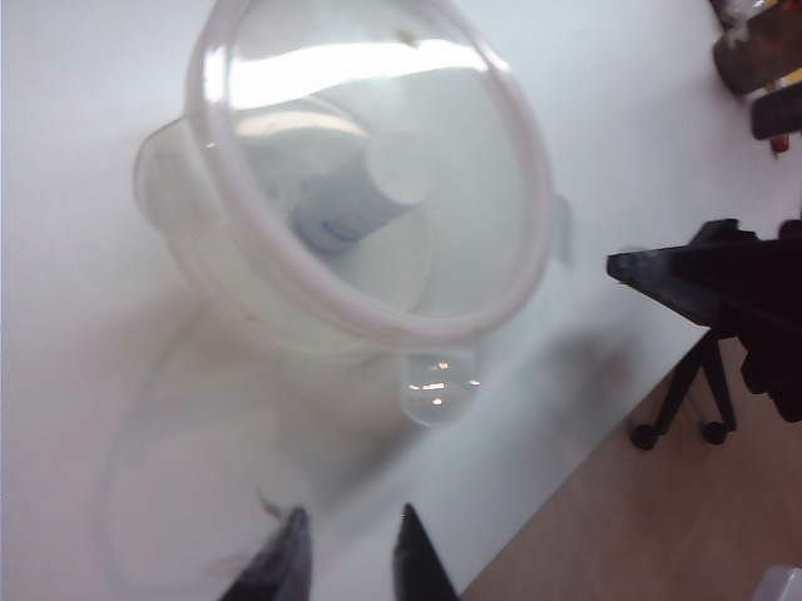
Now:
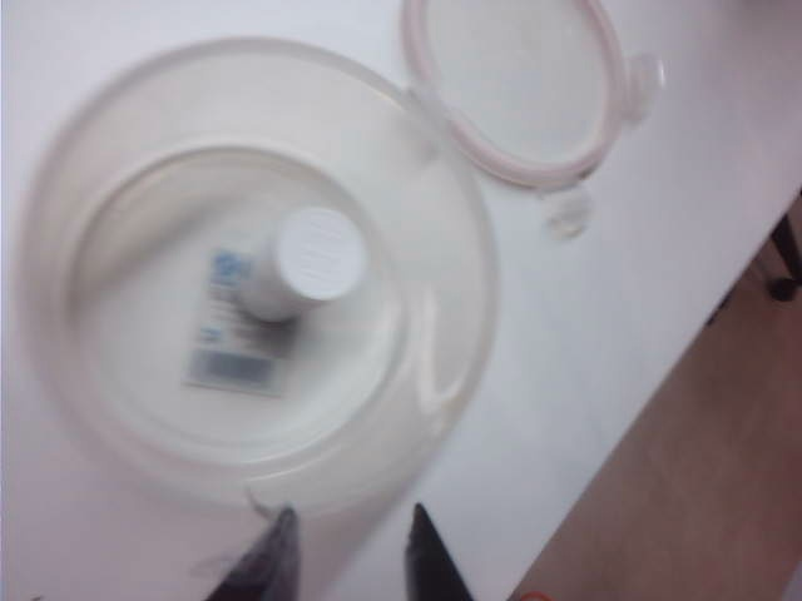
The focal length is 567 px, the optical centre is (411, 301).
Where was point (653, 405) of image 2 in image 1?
[596, 518]
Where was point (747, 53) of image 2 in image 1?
[729, 158]
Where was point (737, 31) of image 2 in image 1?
[723, 142]
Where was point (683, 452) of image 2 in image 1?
[620, 573]
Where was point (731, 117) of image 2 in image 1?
[718, 197]
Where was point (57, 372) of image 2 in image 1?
[274, 184]
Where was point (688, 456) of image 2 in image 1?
[624, 578]
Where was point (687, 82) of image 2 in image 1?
[689, 162]
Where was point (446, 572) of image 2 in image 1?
on the gripper
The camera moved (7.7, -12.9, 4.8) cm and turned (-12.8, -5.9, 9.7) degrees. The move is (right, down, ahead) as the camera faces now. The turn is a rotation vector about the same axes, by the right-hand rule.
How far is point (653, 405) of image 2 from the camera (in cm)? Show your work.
Match in image 1: (596, 518)
Lens distortion: small
With the camera's turn undone = (596, 518) rotated by (12.8, 5.9, -9.7) degrees = (675, 351)
Parallax in y = 351 − 405 = -54 px
Pixels from centre = 351 − 301 = 50 px
Depth = (focal length × move down − pixels from centre × move ahead) ÷ parallax = (567 × (-12.9) − 50 × 4.8) ÷ (-54) = (-7314.3 − 240) ÷ (-54) = -7554.3 ÷ (-54) = 139.9 cm
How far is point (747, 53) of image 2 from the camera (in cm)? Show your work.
Match in image 1: (729, 158)
Lens distortion: small
With the camera's turn undone = (729, 158) rotated by (12.8, 5.9, -9.7) degrees = (803, -72)
Parallax in y = -72 − 53 = -125 px
Pixels from centre = -72 − 301 = -373 px
Depth = (focal length × move down − pixels from centre × move ahead) ÷ parallax = (567 × (-12.9) − (-373) × 4.8) ÷ (-125) = (-7314.3 − (-1790.4)) ÷ (-125) = -5523.9 ÷ (-125) = 44.2 cm
